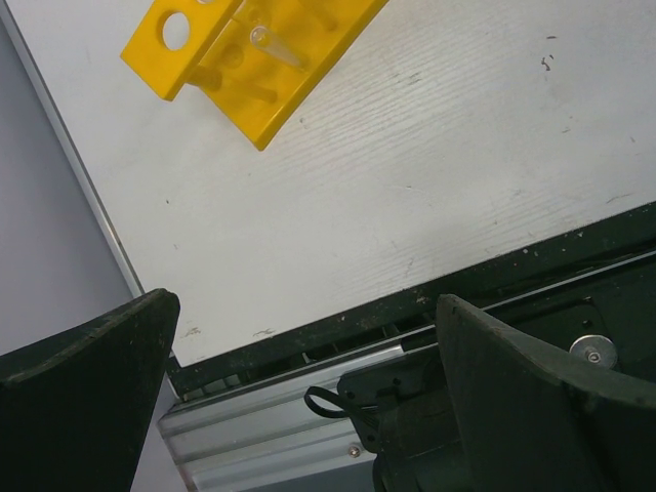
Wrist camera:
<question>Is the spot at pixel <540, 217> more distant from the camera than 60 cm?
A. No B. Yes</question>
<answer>A. No</answer>
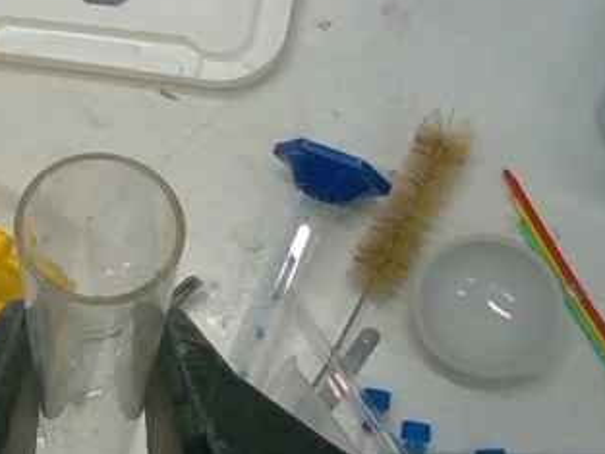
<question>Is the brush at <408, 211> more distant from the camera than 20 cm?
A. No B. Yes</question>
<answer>B. Yes</answer>
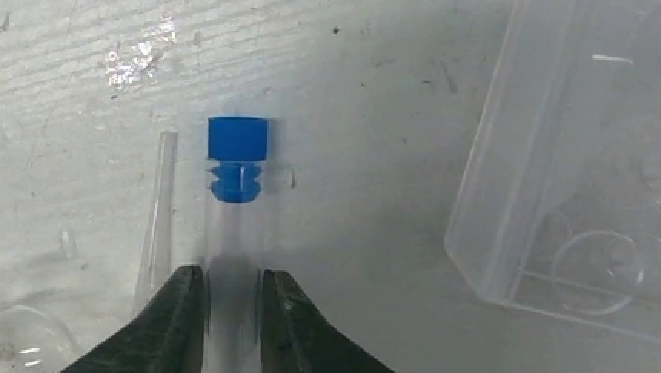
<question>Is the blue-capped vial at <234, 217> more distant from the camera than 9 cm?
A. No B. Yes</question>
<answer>B. Yes</answer>
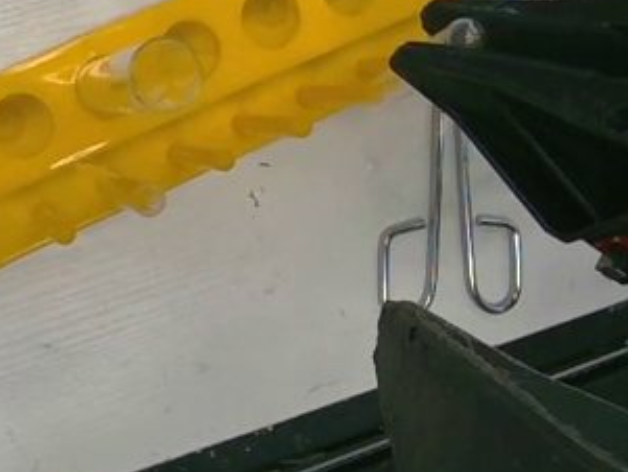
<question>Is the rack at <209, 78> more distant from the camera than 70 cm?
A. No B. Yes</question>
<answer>A. No</answer>
